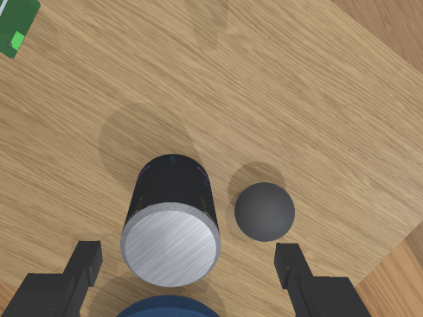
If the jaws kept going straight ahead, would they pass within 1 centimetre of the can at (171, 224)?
No.
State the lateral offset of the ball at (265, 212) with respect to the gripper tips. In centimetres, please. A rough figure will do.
Close to 7 centimetres to the right.
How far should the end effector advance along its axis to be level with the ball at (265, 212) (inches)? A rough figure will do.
Around 5 inches to go.
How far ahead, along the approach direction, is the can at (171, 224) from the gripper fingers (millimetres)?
Still 63 millimetres.
